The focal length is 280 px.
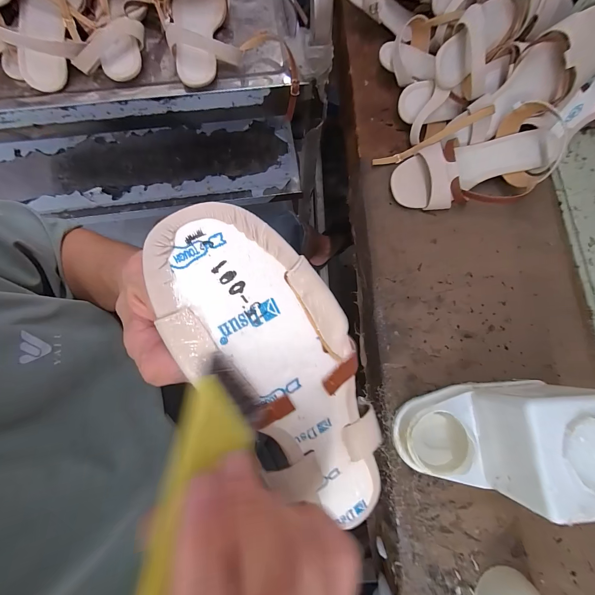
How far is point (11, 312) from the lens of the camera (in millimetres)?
210

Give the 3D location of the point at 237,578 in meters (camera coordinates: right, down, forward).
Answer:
(-0.019, 0.087, 0.089)

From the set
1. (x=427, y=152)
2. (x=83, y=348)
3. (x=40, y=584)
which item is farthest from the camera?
(x=427, y=152)

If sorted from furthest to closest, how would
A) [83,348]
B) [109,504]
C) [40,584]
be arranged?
1. [83,348]
2. [109,504]
3. [40,584]

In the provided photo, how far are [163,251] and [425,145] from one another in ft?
1.400

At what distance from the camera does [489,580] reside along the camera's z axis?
0.317 metres

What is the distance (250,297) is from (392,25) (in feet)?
1.932

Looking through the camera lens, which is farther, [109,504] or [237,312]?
[109,504]

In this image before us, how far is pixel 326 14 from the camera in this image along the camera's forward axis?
1.296 ft

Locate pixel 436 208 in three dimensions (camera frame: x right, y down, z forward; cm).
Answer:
(20.5, -13.0, 41.8)

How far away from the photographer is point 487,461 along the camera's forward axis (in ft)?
1.005

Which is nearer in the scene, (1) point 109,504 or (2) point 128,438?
(1) point 109,504

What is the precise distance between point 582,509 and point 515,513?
126mm

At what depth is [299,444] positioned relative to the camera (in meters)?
0.171

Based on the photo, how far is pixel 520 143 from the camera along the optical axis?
0.404 m

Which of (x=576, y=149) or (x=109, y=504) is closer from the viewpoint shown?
(x=109, y=504)

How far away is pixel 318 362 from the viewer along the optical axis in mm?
155

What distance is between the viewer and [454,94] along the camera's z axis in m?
0.426

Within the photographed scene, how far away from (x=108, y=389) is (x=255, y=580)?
245 mm

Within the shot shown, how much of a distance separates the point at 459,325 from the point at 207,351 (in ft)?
1.194

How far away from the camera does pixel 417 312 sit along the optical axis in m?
0.389

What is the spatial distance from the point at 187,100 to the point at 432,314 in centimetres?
47.1

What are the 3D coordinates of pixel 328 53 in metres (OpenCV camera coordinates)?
(0.041, -0.326, 0.382)
